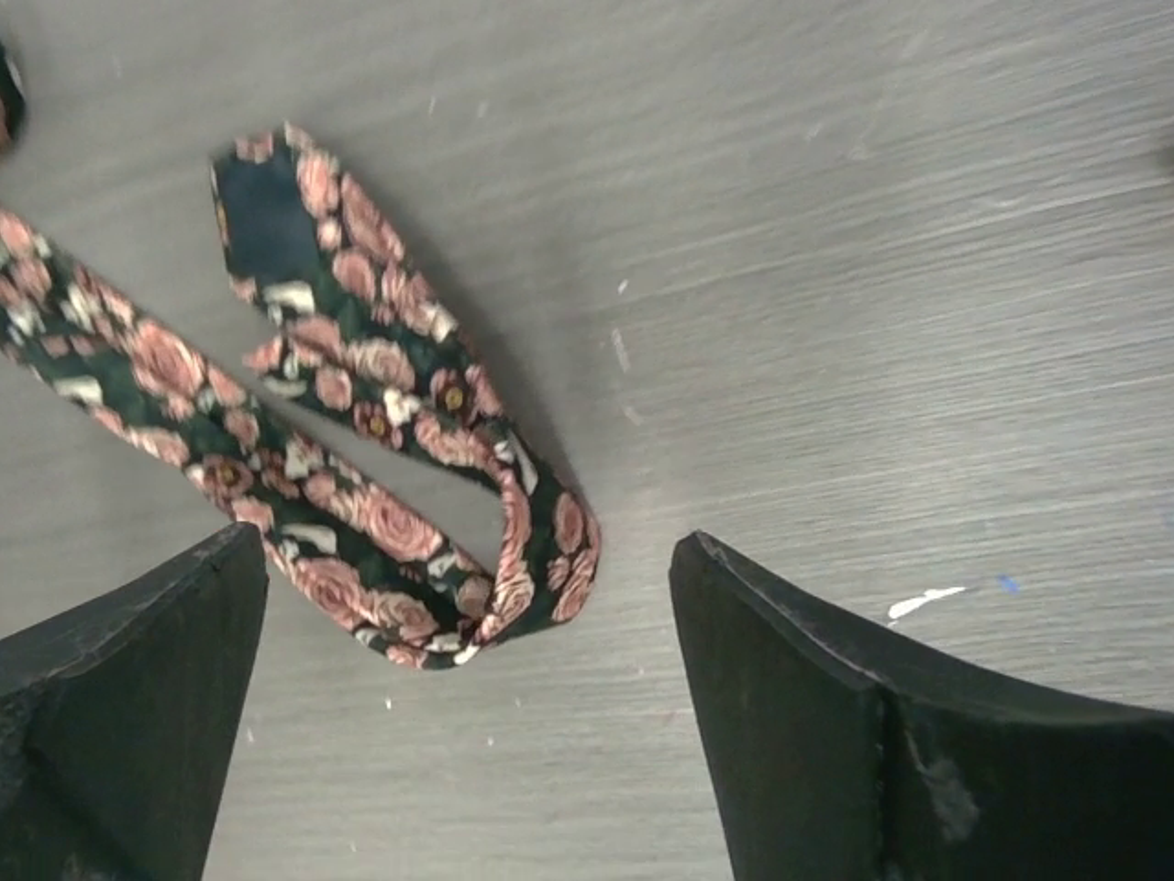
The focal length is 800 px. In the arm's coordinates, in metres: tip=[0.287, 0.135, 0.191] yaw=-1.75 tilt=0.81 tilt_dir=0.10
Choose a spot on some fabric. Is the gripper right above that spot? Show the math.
Fabric: at (369, 358)
Where the gripper would land: (597, 449)
Gap right in the image ≈ -0.095 m
Gap up in the image ≈ 0.037 m
Image right, in the arm's axes = (cos(yaw), sin(yaw)) = (cos(-1.75), sin(-1.75)) = (-0.178, -0.984)
Image up, in the arm's axes = (-sin(yaw), cos(yaw)) = (0.984, -0.178)
Move = gap right * image right + gap up * image up = -0.095 * (-0.178, -0.984) + 0.037 * (0.984, -0.178) = (0.053, 0.087) m
New position = tip + move = (0.287, 0.135) + (0.053, 0.087) = (0.340, 0.222) m
Length of the move = sqrt(0.053^2 + 0.087^2) = 0.102 m
Lined up (within 0.02 m)? 0.102 >= 0.02, so no
